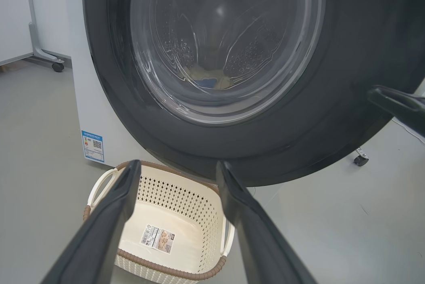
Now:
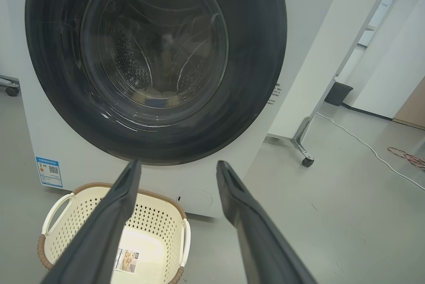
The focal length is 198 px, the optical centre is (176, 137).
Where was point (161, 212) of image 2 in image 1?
[200, 197]
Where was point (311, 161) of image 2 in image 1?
[366, 160]
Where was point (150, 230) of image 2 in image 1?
[187, 213]
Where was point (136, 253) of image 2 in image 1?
[172, 234]
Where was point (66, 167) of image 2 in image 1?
[109, 143]
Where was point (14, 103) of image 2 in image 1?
[60, 79]
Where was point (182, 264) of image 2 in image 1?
[225, 254]
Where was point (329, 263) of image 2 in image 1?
[376, 272]
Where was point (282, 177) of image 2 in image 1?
[329, 174]
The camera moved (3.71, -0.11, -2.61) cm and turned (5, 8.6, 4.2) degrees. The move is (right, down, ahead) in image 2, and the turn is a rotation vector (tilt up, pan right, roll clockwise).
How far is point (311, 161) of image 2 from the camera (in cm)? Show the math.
Same point in image 1: (366, 160)
Lens distortion: too large to triangulate
Depth by eye ≈ 108.0 cm
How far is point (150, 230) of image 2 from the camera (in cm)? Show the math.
Same point in image 1: (187, 213)
Lens distortion: small
Corrected for the turn = (187, 213) rotated by (-5, -8.6, -4.2) degrees = (163, 234)
Shift in x = 163 - 150 = 13 px
Pixels from centre = 163 - 176 = -13 px
Depth = (focal length × move right - pixels from centre × move ahead) / shift = (198 × 3.71 - (-13) × (-2.61)) / 13 = (734.58 - 33.93) / 13 = 700.65 / 13 = 53.9 cm
